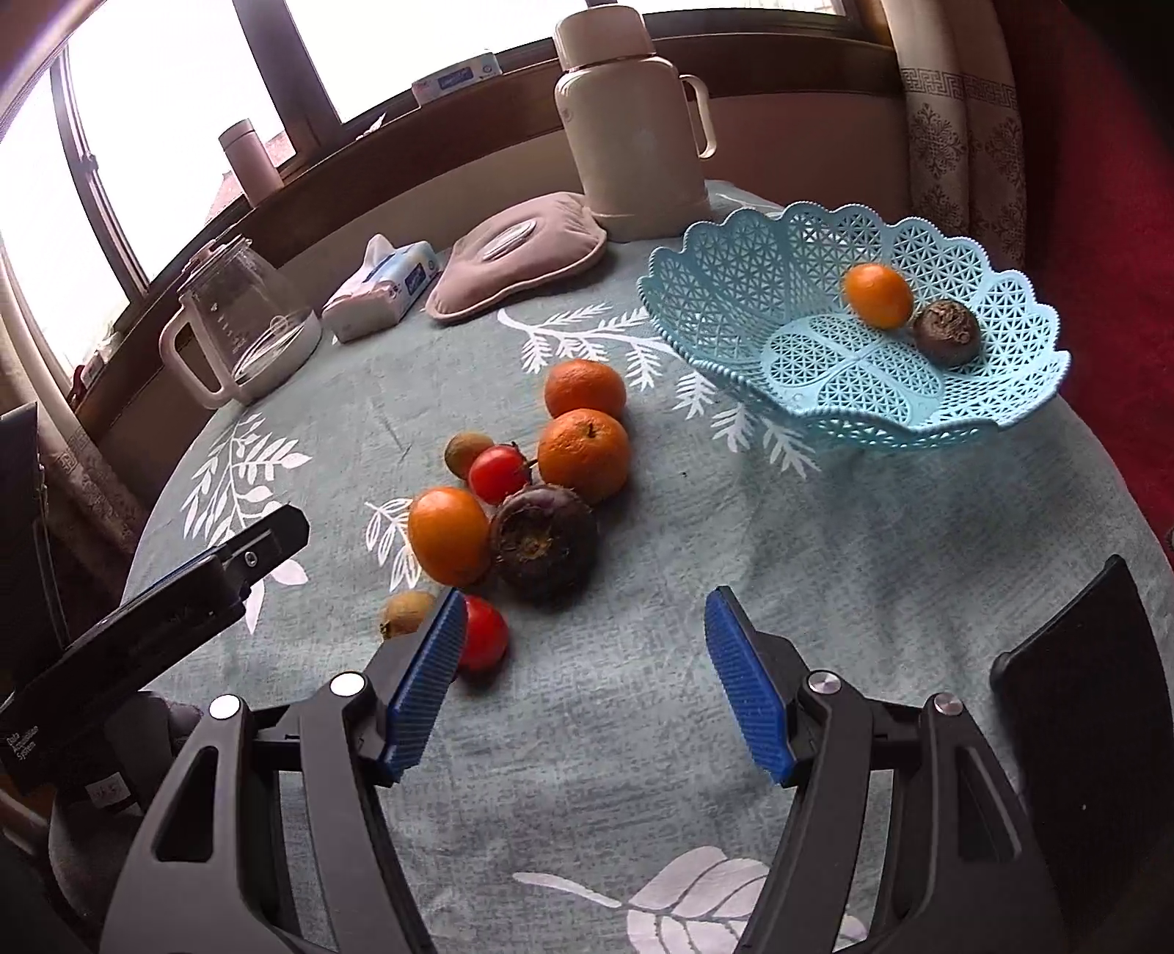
(1) In image pixels, stepping by dx = x of the small brown fruit at <405, 610> minus x of the small orange fruit at <585, 452> moves you which way, right or left?
Solution: left
(2) Reading the scene right to left like a line of text, which comes first, the small orange fruit at <585, 452> or the small brown fruit at <405, 610>?
Solution: the small orange fruit
